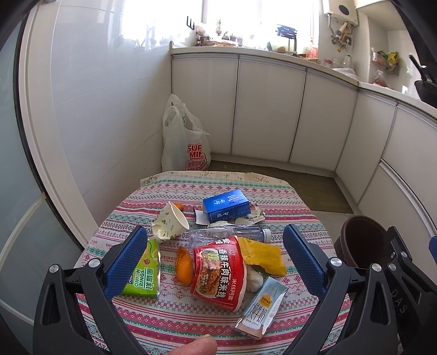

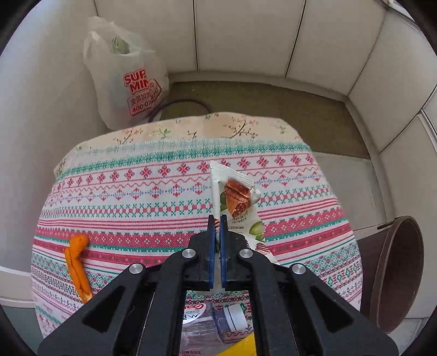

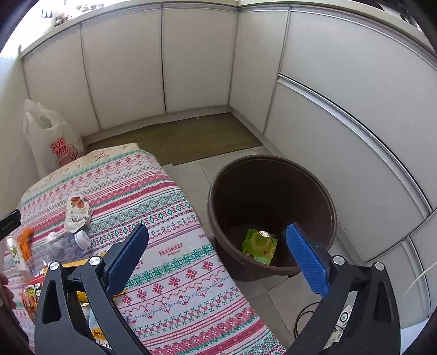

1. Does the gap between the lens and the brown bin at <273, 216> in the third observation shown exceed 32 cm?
Yes.
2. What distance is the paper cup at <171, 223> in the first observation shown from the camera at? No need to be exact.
About 33 cm.
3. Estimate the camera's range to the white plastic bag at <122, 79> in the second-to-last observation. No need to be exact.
About 43 cm.
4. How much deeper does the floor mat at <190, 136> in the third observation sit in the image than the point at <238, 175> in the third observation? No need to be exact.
About 52 cm.
